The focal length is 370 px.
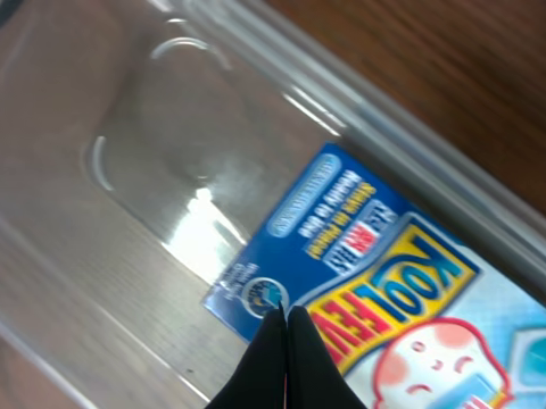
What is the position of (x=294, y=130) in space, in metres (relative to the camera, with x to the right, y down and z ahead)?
(0.011, -0.040, 0.196)

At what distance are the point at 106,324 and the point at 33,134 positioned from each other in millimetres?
124

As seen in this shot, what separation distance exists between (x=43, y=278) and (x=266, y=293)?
15.4 cm

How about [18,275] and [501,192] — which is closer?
[501,192]

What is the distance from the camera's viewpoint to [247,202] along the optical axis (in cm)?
20.6

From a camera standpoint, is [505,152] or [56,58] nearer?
[505,152]

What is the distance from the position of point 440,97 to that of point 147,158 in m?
0.162

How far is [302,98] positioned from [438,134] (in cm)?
7.2

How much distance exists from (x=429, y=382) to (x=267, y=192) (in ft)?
0.401

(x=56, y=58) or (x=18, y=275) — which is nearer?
(x=56, y=58)

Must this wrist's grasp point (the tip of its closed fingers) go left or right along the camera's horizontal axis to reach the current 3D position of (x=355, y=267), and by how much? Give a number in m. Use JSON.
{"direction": "right", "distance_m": 0.035}

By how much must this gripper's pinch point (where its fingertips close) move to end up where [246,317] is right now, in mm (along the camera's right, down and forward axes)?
(-16, 21, 88)

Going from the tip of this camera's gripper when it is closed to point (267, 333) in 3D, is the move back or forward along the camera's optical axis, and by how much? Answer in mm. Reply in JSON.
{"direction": "back", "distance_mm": 18}

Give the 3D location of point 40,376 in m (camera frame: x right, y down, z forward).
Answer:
(-0.153, 0.114, 0.247)

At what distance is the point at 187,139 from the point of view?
0.208 meters

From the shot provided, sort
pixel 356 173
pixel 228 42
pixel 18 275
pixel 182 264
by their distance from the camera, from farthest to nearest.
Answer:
pixel 18 275 > pixel 182 264 > pixel 228 42 > pixel 356 173

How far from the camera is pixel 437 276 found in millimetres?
164

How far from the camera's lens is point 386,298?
6.64 inches

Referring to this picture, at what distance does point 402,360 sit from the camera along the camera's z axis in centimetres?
17.0

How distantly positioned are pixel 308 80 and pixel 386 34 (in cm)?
4.4

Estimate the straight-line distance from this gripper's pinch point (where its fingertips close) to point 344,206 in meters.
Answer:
0.086

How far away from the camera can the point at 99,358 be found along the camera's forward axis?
23.7cm

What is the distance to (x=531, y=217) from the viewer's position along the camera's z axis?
180 mm

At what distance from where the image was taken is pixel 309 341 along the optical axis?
0.240 ft

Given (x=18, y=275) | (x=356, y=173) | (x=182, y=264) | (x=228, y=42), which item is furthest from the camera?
(x=18, y=275)

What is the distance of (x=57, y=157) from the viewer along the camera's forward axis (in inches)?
8.84

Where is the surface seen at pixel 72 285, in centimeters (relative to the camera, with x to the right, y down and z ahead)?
(-12.5, 5.1, 23.4)
